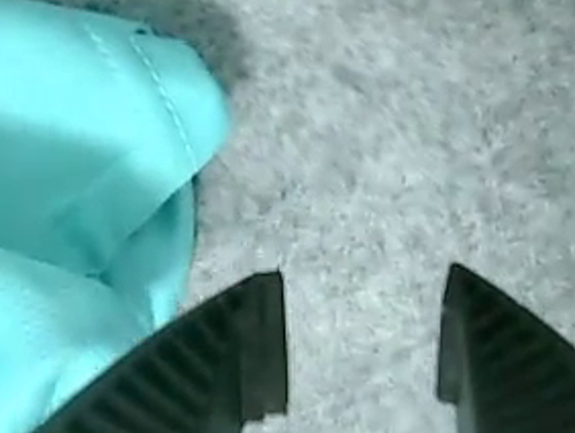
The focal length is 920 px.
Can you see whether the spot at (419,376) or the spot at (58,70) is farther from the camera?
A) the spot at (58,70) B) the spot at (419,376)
B) the spot at (419,376)
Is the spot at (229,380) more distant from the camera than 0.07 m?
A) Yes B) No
A) Yes
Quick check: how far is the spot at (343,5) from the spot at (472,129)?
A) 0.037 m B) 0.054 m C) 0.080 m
A) 0.037 m
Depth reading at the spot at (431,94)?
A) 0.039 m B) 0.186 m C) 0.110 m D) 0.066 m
B) 0.186 m
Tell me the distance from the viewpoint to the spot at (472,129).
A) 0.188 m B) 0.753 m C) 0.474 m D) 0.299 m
A) 0.188 m
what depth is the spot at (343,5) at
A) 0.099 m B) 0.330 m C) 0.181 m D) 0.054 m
C) 0.181 m
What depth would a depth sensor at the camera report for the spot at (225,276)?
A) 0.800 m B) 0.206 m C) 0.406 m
B) 0.206 m
